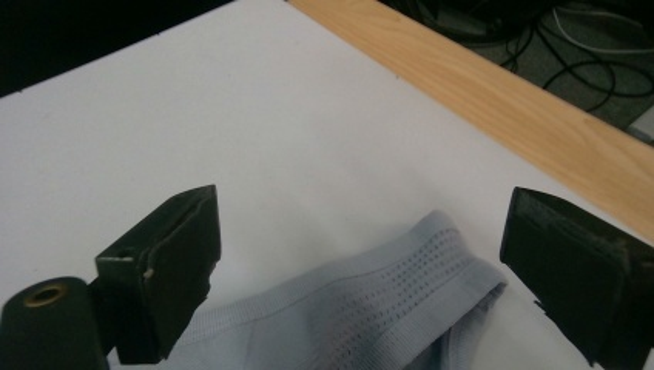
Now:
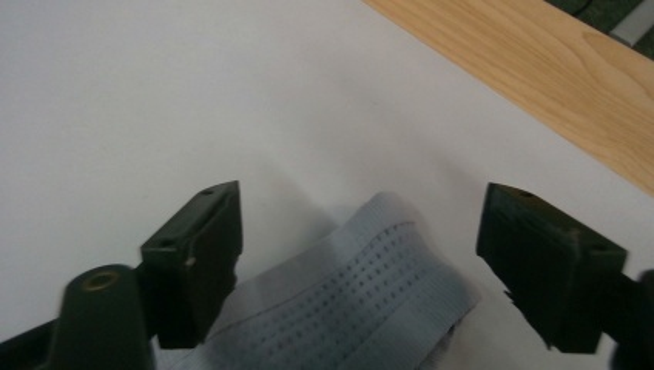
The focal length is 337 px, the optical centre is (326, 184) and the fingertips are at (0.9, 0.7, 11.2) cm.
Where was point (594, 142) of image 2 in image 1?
[596, 198]
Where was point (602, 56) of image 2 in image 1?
[600, 136]
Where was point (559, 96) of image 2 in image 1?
[566, 162]
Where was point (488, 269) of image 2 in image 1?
[514, 276]
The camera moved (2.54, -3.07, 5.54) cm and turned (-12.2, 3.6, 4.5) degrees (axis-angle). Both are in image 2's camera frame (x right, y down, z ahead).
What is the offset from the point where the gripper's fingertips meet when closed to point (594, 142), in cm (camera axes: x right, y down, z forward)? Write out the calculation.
Match in image 1: (596, 198)
Lens distortion: small
Without the rotation = (596, 198) rotated by (12.2, -3.6, -4.5) degrees = (565, 107)
Shift in y = 107 - 142 = -35 px
Pixels from centre = 107 - 184 = -77 px
Depth = (focal length * move down - pixels from centre * move ahead) / shift = (337 * (-3.07) - (-77) * 5.54) / (-35) = (-1034.59 - (-426.58)) / (-35) = -608.01 / (-35) = 17.4 cm
Right of the camera: about 14.1 cm
Down from the camera: about -2.2 cm
From the fingertips = (right, down, depth) - fingertips = (14.1, -2.2, 17.4) - (0.9, 0.7, 11.2) = (13.2, -2.9, 6.2) cm
If I closed now, would that point be between the fingertips? no
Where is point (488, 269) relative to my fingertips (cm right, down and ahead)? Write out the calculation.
Match in image 1: (514, 276)
Lens distortion: small
Without the rotation = (514, 276) rotated by (12.2, -3.6, -4.5) degrees = (486, 187)
Shift in y = 187 - 269 = -82 px
Pixels from centre = 187 - 184 = 3 px
Depth = (focal length * move down - pixels from centre * move ahead) / shift = (337 * (-3.07) - 3 * 5.54) / (-82) = (-1034.59 - 16.62) / (-82) = -1051.21 / (-82) = 12.8 cm
Right of the camera = (x - centre x) * depth / focal length = (488 - 326) * 12.8 / 337 = 6.2 cm
Down from the camera = (y - centre y) * depth / focal length = (269 - 184) * 12.8 / 337 = 3.2 cm
From the fingertips = (right, down, depth) - fingertips = (6.2, 3.2, 12.8) - (0.9, 0.7, 11.2) = (5.3, 2.5, 1.6) cm
If I closed now, would that point be between the fingertips? no
